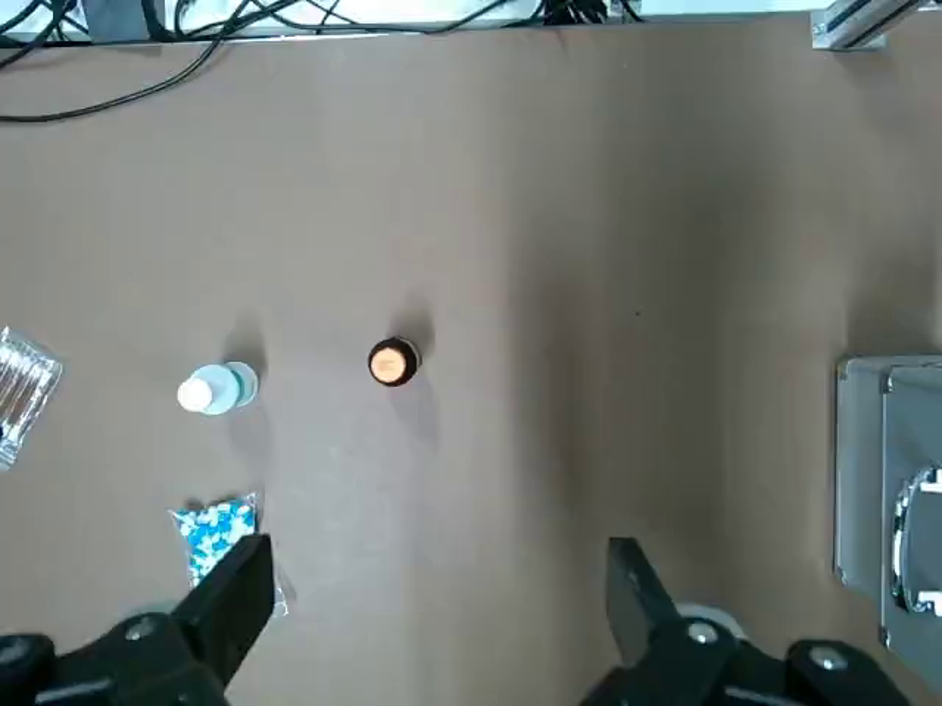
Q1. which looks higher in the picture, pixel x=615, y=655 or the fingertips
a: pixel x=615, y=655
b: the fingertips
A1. b

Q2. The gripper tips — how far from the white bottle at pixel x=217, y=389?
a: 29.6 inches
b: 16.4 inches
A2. b

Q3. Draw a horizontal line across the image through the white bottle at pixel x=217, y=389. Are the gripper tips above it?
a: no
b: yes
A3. a

